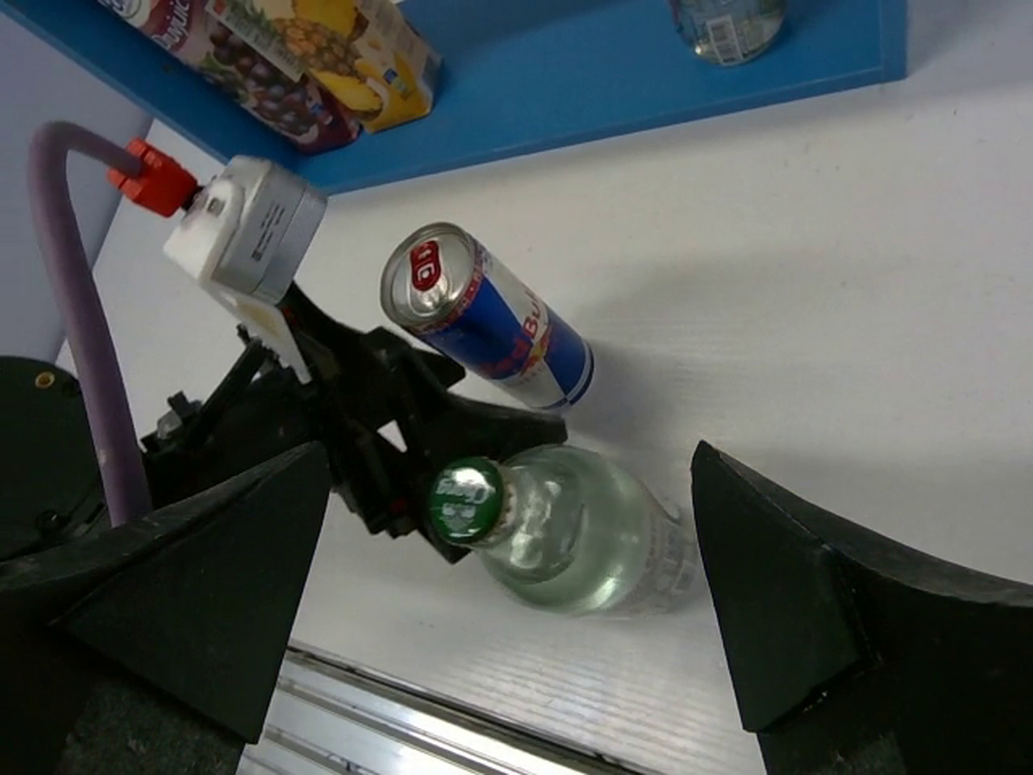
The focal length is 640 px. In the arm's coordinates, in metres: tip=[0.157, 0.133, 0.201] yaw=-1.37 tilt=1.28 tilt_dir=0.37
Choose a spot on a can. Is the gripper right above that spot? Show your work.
Can: at (446, 289)
Where the gripper would land: (636, 513)
Gap right in the image ≈ -0.075 m
Gap up in the image ≈ 0.099 m
Image right, in the arm's axes = (cos(yaw), sin(yaw)) = (cos(-1.37), sin(-1.37)) = (0.199, -0.980)
Image up, in the arm's axes = (-sin(yaw), cos(yaw)) = (0.980, 0.199)
Move = gap right * image right + gap up * image up = -0.075 * (0.199, -0.980) + 0.099 * (0.980, 0.199) = (0.082, 0.093) m
Goal = tip + move = (0.157, 0.133) + (0.082, 0.093) = (0.239, 0.226) m
Length of the move = sqrt(0.082^2 + 0.093^2) = 0.124 m
Lined up (within 0.02 m)? 0.124 >= 0.02, so no
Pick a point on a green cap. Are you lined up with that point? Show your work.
Green cap: at (468, 491)
Where the gripper would land: (636, 513)
Gap right in the image ≈ -0.035 m
Gap up in the image ≈ 0.003 m
Image right, in the arm's axes = (cos(yaw), sin(yaw)) = (cos(-1.37), sin(-1.37)) = (0.199, -0.980)
Image up, in the arm's axes = (-sin(yaw), cos(yaw)) = (0.980, 0.199)
Move = gap right * image right + gap up * image up = -0.035 * (0.199, -0.980) + 0.003 * (0.980, 0.199) = (-0.004, 0.035) m
Goal = tip + move = (0.157, 0.133) + (-0.004, 0.035) = (0.153, 0.168) m
Length of the move = sqrt((-0.004)^2 + 0.035^2) = 0.035 m
Lined up (within 0.02 m)? 0.035 >= 0.02, so no
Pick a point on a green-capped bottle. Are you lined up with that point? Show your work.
Green-capped bottle: at (572, 533)
Where the gripper would land: (636, 513)
Gap right in the image ≈ -0.016 m
Gap up in the image ≈ -0.007 m
Image right, in the arm's axes = (cos(yaw), sin(yaw)) = (cos(-1.37), sin(-1.37)) = (0.199, -0.980)
Image up, in the arm's axes = (-sin(yaw), cos(yaw)) = (0.980, 0.199)
Move = gap right * image right + gap up * image up = -0.016 * (0.199, -0.980) + (-0.007) * (0.980, 0.199) = (-0.010, 0.014) m
Goal = tip + move = (0.157, 0.133) + (-0.010, 0.014) = (0.147, 0.147) m
Length of the move = sqrt((-0.010)^2 + 0.014^2) = 0.017 m
Lined up (within 0.02 m)? 0.017 < 0.02, so yes
